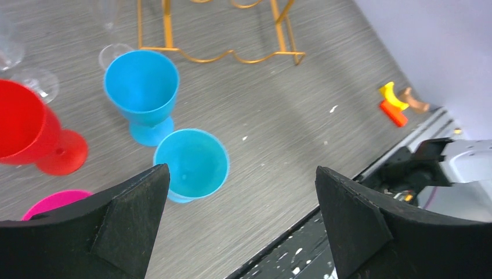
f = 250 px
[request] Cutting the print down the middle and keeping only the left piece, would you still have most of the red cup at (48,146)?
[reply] Yes
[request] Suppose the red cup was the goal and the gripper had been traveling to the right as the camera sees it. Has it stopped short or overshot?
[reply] Overshot
